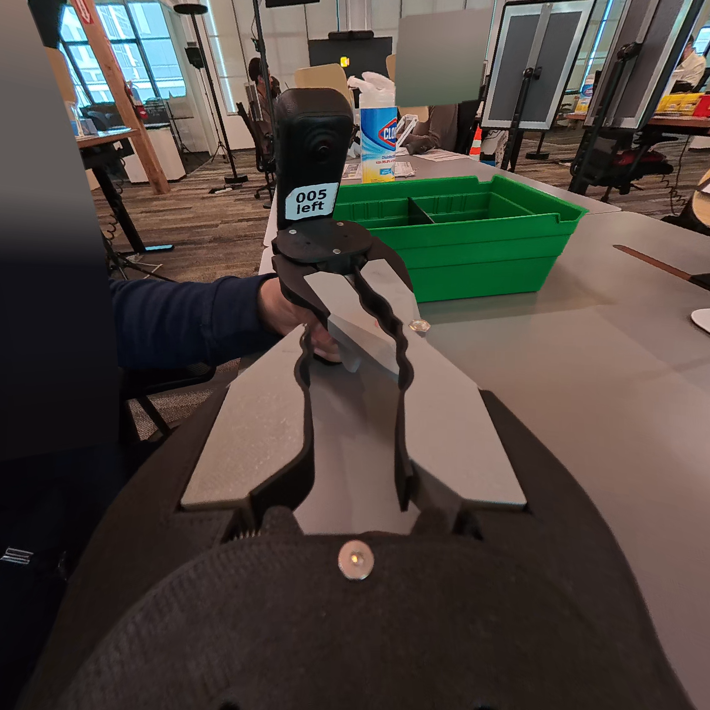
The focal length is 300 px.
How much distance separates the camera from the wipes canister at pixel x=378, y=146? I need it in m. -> about 0.664 metres
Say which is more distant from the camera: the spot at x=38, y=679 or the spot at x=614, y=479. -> the spot at x=614, y=479
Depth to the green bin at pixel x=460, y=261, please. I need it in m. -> about 0.344 metres
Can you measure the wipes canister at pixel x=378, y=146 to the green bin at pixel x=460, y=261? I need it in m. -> about 0.485 metres
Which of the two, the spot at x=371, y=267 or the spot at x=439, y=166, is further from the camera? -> the spot at x=439, y=166
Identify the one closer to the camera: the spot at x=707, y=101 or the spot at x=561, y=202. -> the spot at x=561, y=202
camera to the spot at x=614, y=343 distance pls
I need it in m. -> about 0.310 metres
